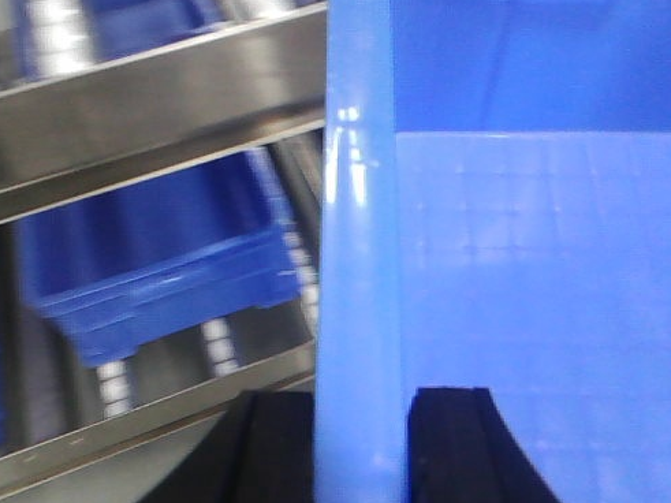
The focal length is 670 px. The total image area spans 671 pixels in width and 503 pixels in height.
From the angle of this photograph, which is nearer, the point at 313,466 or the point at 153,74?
the point at 313,466

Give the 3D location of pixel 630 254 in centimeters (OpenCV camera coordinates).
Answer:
(13.1, 0.2, 29.6)

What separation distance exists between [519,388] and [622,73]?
14.4cm

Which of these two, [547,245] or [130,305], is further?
[130,305]

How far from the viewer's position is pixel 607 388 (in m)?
0.268

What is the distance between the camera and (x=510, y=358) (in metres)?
0.273

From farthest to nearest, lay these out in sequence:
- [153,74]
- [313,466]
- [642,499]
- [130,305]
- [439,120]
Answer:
[130,305], [153,74], [439,120], [642,499], [313,466]

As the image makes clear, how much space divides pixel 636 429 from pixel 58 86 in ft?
1.169

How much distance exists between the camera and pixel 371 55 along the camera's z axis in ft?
0.425

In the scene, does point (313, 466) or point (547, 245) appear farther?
point (547, 245)

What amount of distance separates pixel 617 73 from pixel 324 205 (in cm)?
22.5

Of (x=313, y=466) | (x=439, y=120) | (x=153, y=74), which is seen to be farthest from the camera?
(x=153, y=74)

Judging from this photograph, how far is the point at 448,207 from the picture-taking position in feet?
1.038

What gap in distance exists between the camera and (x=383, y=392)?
0.103 meters

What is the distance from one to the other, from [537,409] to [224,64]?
0.291 meters

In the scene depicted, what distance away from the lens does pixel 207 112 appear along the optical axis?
18.03 inches

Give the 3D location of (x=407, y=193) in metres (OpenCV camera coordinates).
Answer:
(0.035, -0.028, 0.325)

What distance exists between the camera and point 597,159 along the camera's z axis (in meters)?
0.311

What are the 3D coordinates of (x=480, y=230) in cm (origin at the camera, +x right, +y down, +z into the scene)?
(6.6, -1.0, 30.7)

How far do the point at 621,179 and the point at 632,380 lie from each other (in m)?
0.096

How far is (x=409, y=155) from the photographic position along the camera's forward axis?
0.323m

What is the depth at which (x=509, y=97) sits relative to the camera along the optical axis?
0.289m

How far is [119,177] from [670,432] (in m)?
0.377
